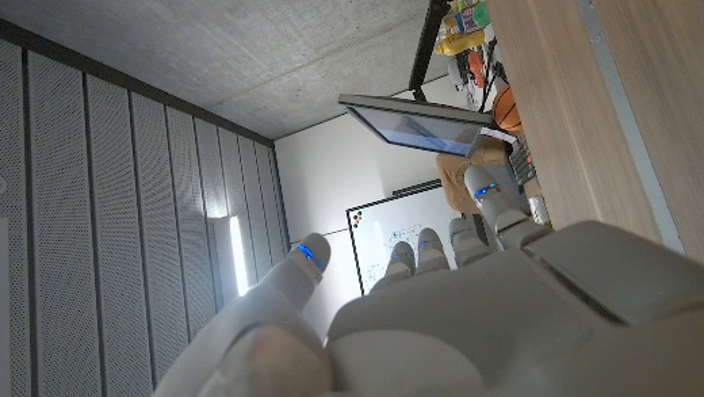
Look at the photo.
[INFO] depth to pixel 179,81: 1.68m
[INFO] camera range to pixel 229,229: 1.79m
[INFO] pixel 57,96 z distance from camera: 1.24m
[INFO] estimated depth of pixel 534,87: 0.39m
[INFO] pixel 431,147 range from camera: 1.16m
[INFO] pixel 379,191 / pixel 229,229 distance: 1.13m
